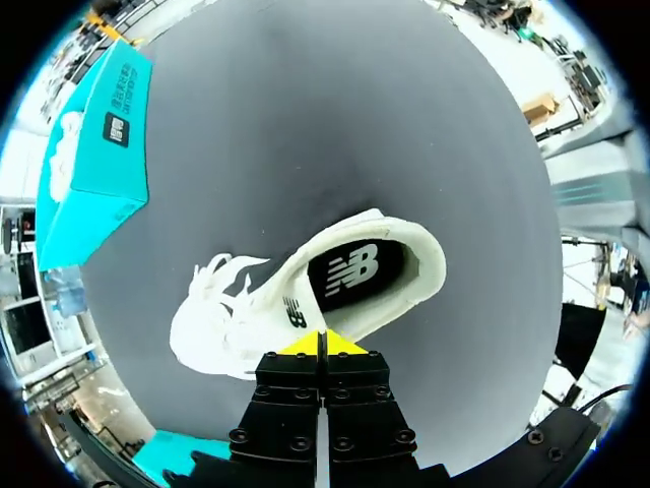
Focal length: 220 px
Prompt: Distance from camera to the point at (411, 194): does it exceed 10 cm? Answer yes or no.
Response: yes

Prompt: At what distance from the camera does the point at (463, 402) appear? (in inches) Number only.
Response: 9.4

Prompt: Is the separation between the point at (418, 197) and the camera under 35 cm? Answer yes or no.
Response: yes

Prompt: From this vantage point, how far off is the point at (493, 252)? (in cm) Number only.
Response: 22.4

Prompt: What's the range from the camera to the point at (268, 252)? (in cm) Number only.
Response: 22.8

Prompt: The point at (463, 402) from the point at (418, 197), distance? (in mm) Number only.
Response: 346

